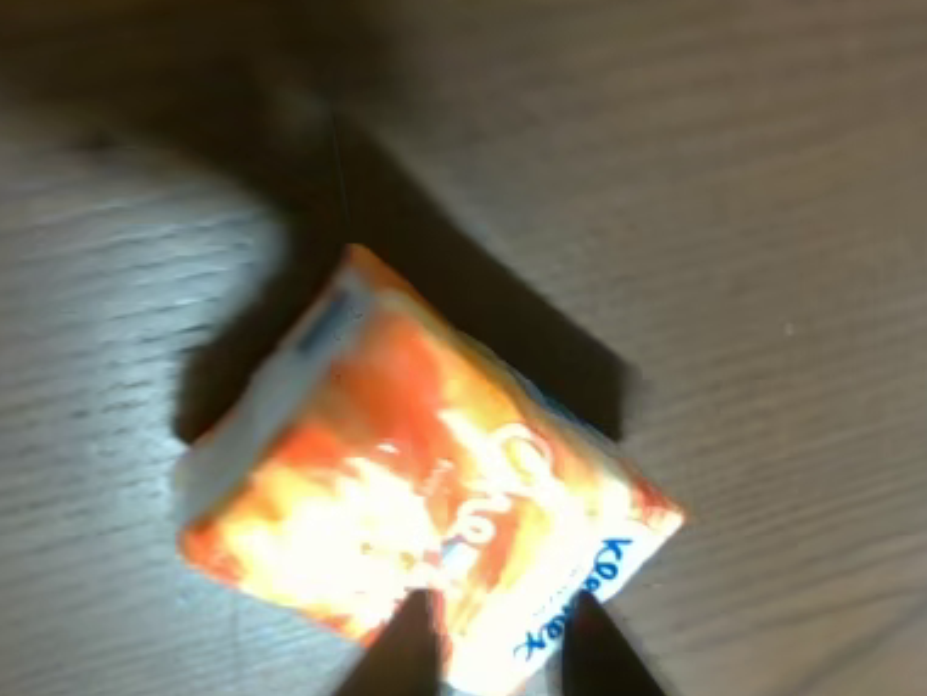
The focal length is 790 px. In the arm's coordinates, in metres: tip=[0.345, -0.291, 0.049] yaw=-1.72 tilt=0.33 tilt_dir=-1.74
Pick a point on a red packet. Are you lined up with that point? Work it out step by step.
Red packet: pixel (392, 475)
Where the gripper would land: (437, 522)
Offset right in the image: about -0.006 m
Offset up in the image: about 0.007 m
Image right, in the arm's axes = (cos(yaw), sin(yaw)) = (cos(-1.72), sin(-1.72)) = (-0.149, -0.989)
Image up, in the arm's axes = (-sin(yaw), cos(yaw)) = (0.989, -0.149)
Move = offset right * image right + offset up * image up = -0.006 * (-0.149, -0.989) + 0.007 * (0.989, -0.149) = (0.008, 0.005) m
New position = tip + move = (0.345, -0.291) + (0.008, 0.005) = (0.353, -0.286) m
Distance to move = sqrt(0.008^2 + 0.005^2) = 0.009 m
Lined up (within 0.02 m)? 0.009 < 0.02, so yes
